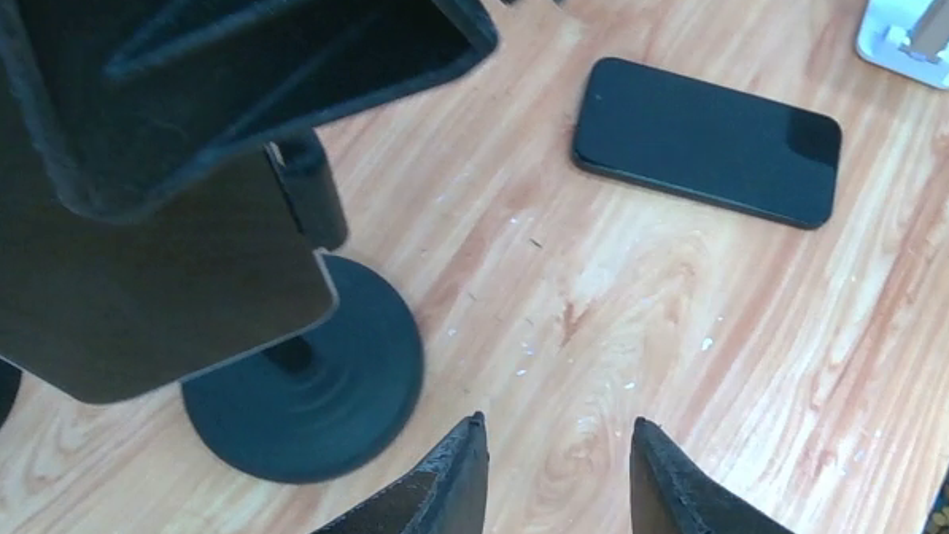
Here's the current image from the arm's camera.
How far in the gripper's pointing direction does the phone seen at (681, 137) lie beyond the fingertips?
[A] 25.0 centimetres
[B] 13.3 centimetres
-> [A]
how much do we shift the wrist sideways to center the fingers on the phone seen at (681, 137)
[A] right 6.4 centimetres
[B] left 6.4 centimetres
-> [A]
